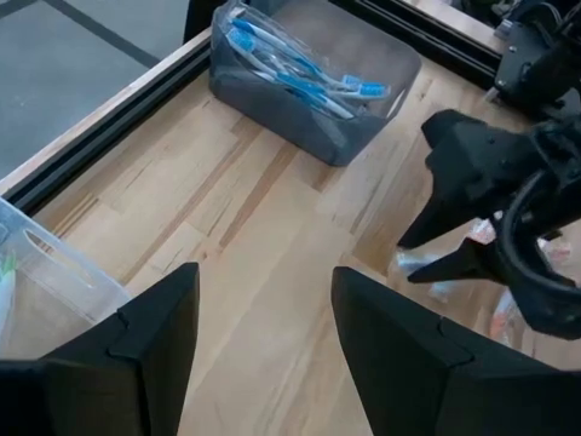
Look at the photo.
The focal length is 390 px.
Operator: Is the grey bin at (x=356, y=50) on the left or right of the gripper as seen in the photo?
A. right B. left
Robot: A
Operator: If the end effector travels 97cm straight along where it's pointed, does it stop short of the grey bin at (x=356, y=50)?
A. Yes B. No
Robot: B
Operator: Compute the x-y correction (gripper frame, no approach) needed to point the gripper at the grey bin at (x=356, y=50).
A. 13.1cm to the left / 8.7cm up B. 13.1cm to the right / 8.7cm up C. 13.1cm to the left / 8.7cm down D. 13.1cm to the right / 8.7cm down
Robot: B
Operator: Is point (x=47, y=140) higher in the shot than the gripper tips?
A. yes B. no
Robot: A
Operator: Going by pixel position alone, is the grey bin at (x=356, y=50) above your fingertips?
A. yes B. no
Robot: A
